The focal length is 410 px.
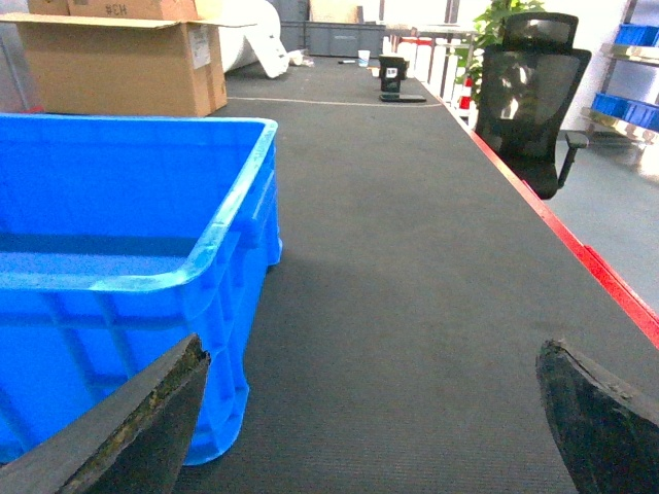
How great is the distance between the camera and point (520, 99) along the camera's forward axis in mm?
2076

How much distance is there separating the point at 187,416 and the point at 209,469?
9.56 inches

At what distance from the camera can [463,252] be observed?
57.4cm

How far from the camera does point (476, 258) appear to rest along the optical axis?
1.842 ft

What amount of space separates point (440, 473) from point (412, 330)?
0.152 m

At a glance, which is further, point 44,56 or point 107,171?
point 44,56

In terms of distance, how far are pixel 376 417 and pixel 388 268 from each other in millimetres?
229

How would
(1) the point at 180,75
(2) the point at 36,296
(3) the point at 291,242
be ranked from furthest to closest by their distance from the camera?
1. (1) the point at 180,75
2. (3) the point at 291,242
3. (2) the point at 36,296

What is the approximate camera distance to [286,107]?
134.1cm

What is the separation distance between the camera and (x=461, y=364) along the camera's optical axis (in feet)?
1.274

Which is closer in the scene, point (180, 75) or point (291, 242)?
point (291, 242)

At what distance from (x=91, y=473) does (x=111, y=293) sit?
0.171m

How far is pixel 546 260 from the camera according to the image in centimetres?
56.7

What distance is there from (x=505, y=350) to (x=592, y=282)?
20.6cm

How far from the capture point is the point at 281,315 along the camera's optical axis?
0.438 m

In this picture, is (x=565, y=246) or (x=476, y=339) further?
(x=565, y=246)

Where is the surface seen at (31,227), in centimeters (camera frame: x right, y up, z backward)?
(-40.0, 3.7, -53.9)

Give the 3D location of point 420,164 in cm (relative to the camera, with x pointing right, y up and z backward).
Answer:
(18.5, 20.4, -91.2)

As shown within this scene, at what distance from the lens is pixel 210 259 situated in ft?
0.740

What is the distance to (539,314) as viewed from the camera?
1.510ft

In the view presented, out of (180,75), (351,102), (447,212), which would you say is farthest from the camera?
(351,102)

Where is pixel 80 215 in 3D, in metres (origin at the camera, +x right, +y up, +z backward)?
(-0.328, 0.052, -0.528)

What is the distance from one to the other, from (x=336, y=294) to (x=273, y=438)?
19.1cm
